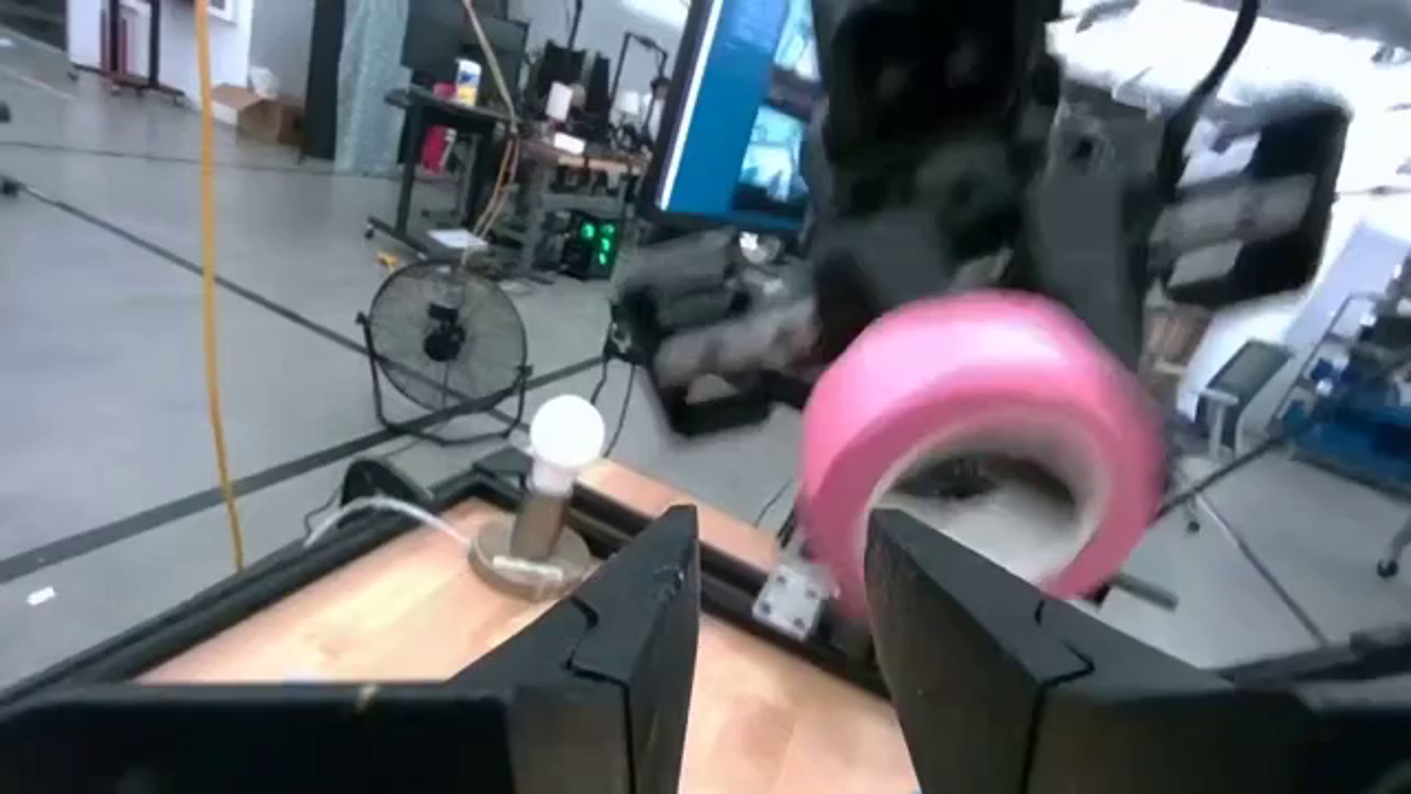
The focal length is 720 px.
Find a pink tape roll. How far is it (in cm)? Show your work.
Location: (977, 373)
Opposite edges: (803, 465), (1159, 432)
Span in pixels = sqrt((1159 - 803)^2 + (465 - 432)^2) = 358 px
Real span: about 6.0 cm
Depth = focal length * real span / span in pixels = 720 * 6.0 / 358 = 12.1 cm
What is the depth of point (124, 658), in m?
0.394
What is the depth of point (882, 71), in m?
0.184
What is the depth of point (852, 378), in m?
0.131
